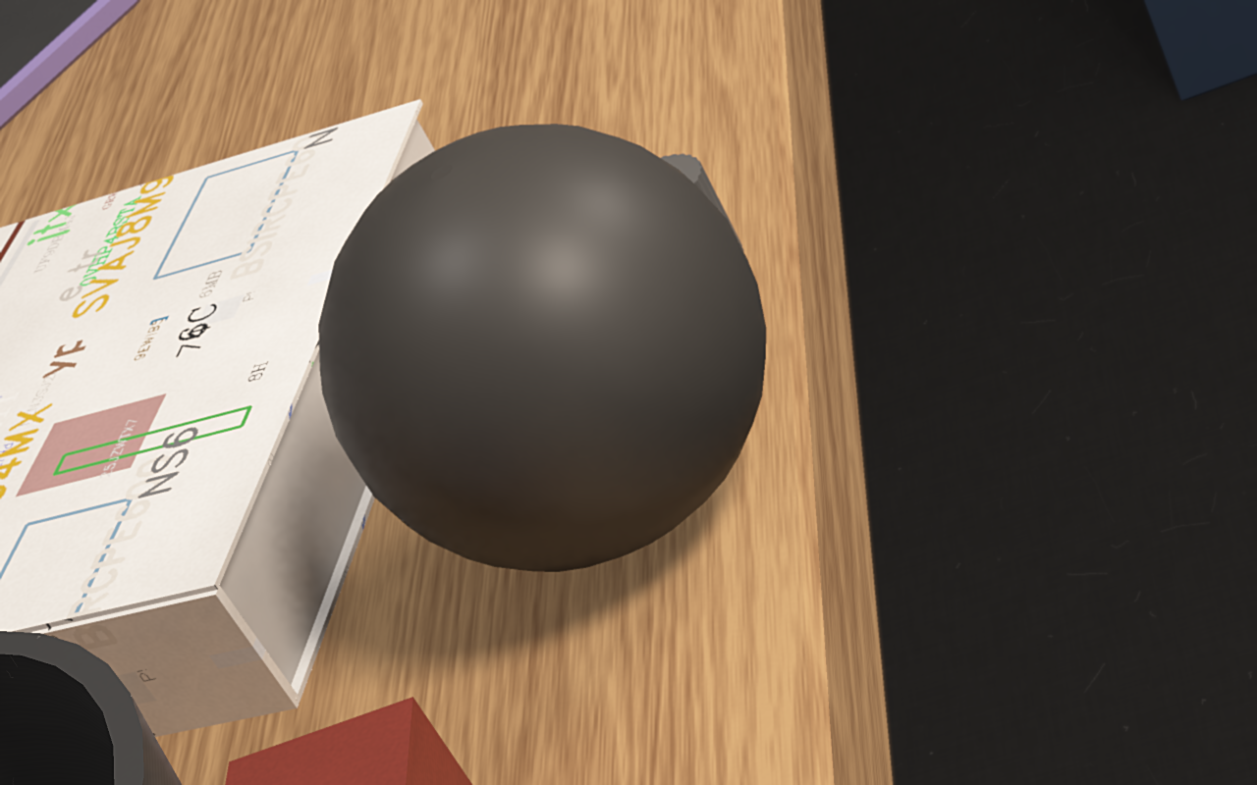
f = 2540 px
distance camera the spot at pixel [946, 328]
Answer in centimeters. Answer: 197.7 centimetres
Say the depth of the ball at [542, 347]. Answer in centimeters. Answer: 34.6 centimetres
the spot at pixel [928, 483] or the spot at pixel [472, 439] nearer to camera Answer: the spot at pixel [472, 439]
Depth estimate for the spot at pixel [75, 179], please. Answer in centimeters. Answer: 59.3 centimetres
